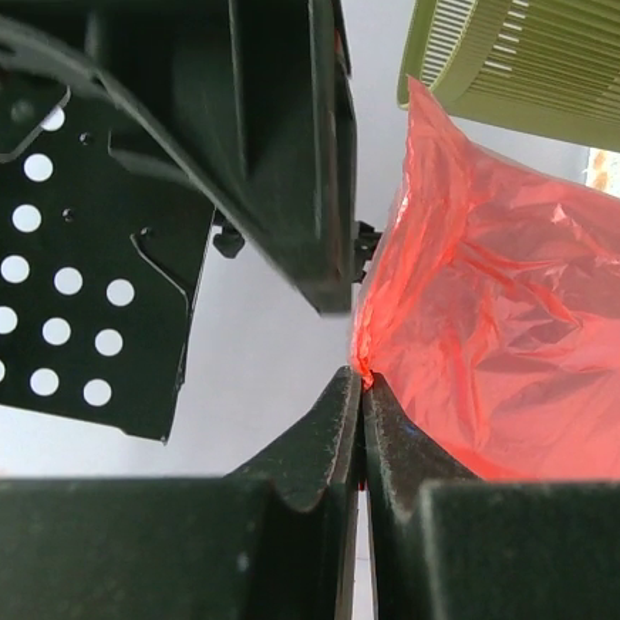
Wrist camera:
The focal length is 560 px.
Does the gripper undershoot the red trash bag at pixel [558, 329] with its fingertips when it advances 0.047 metres in its pointing direction? True or false?
false
Left or right in the image: which way should the red trash bag at pixel [558, 329] be moved to line up with the gripper?
left
